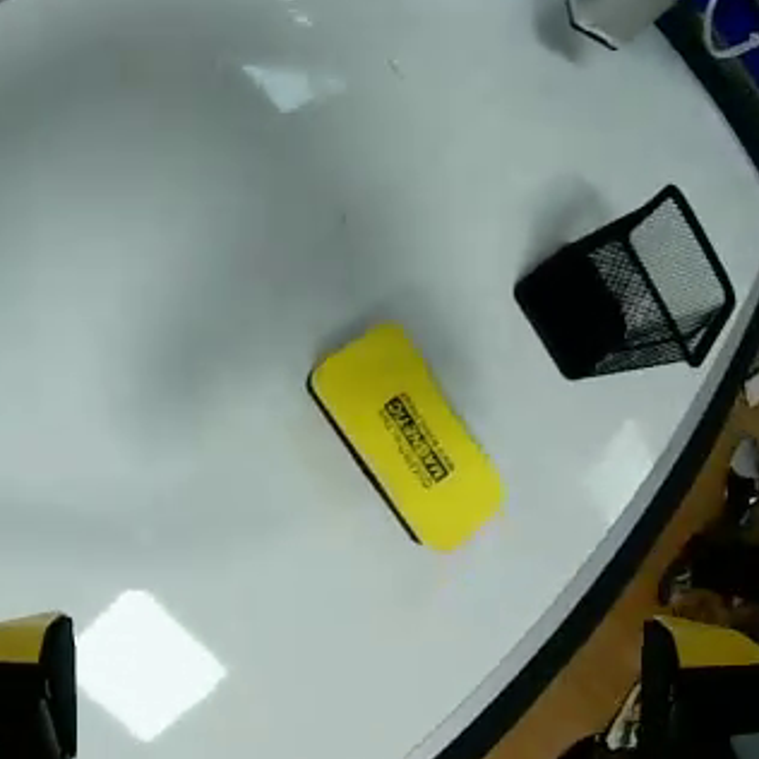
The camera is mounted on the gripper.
the yellow eraser at (375, 390) real width ... 5.0 cm
the yellow eraser at (375, 390) distance from lens ... 23.3 cm
the yellow eraser at (375, 390) len ... 11.0 cm
